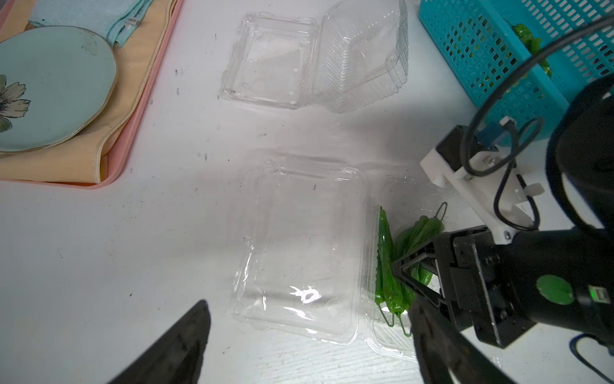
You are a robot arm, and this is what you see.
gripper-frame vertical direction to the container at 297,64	up
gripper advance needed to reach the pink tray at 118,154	21.3 cm
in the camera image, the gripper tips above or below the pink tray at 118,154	below
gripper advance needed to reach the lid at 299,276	12.7 cm
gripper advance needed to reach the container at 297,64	34.3 cm
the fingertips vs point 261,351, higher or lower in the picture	higher
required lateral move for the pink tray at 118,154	left
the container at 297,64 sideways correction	left 1.3 cm
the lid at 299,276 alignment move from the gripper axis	left 0.8 cm, down 12.1 cm
